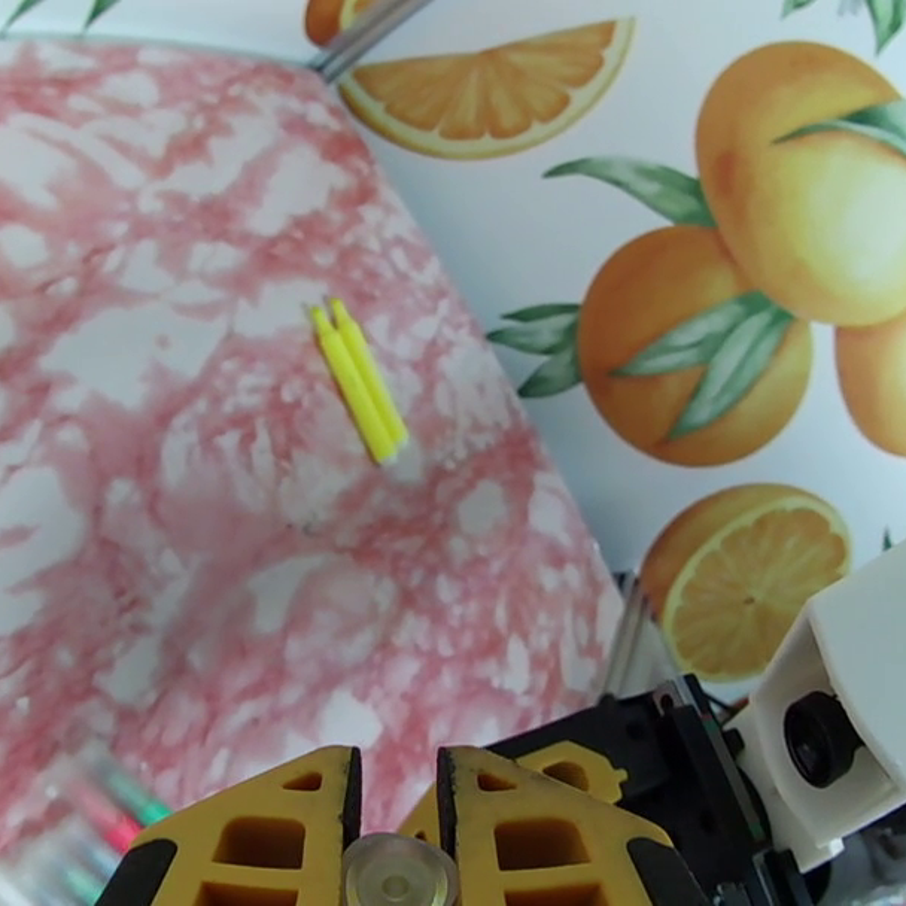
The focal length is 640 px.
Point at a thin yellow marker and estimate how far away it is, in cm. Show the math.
Position in the image: (353, 337)
Endpoints: (335, 299), (403, 443)
Apparent size = sqrt((403 - 335)**2 + (443 - 299)**2) = 159 px
Actual size ~ 11.7 cm
Distance = focal length * actual size / apparent size = 640 * 11.7 / 159 = 47.1 cm
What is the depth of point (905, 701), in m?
0.063
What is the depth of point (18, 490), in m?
0.236
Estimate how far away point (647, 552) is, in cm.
72.7
